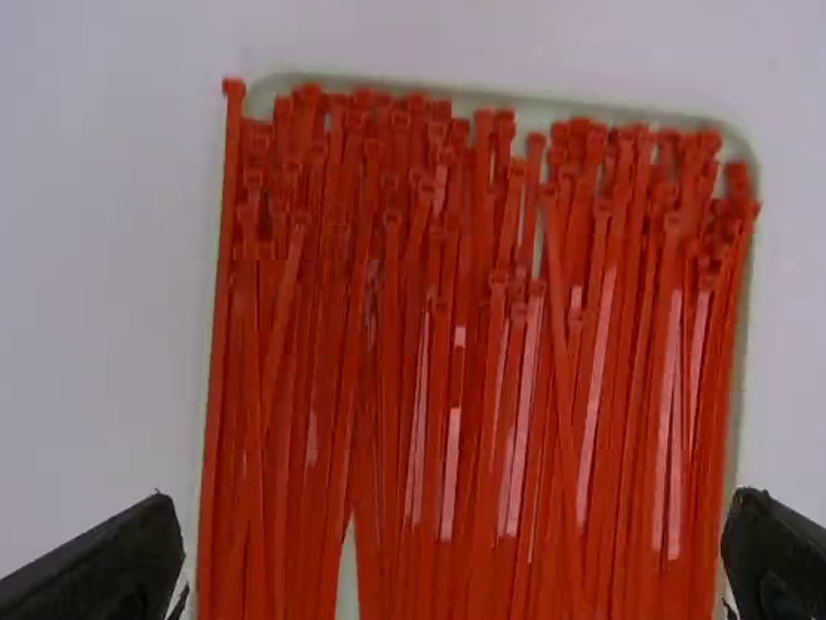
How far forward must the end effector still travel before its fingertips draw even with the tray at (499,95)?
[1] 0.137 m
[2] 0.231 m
[2] 0.231 m

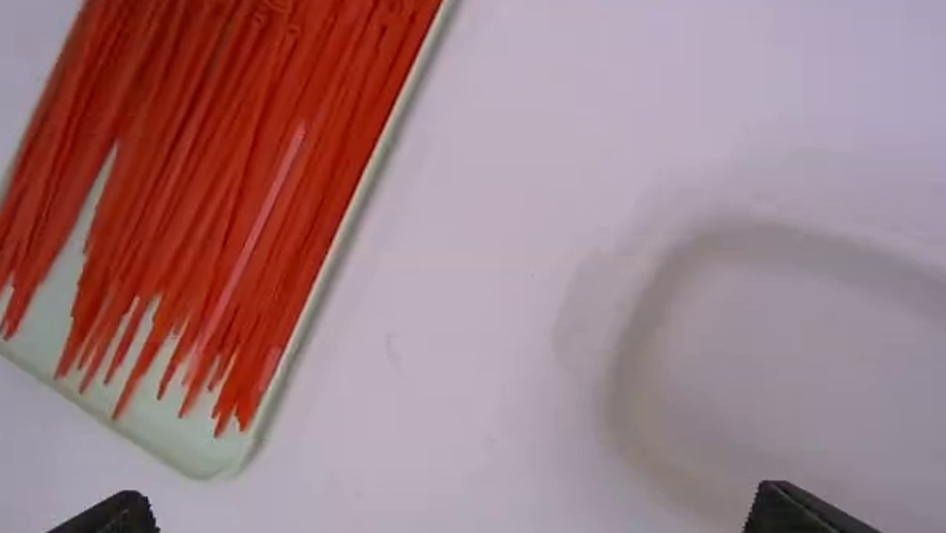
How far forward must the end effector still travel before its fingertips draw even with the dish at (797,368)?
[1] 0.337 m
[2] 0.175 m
[2] 0.175 m

